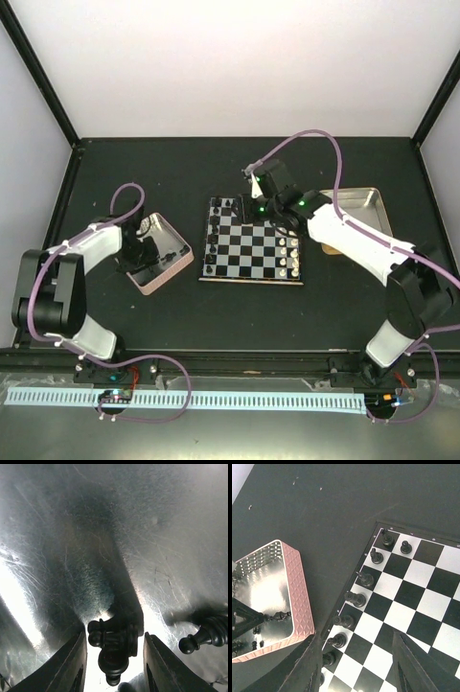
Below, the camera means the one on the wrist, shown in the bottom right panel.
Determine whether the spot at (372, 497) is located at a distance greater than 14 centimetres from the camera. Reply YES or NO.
YES
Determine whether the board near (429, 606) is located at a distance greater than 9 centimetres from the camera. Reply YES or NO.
YES
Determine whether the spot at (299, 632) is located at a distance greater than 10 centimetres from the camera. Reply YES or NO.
YES
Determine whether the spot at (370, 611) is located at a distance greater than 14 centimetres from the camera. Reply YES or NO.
YES
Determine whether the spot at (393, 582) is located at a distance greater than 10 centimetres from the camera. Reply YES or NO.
YES
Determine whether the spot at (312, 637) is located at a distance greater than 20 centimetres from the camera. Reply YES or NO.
NO
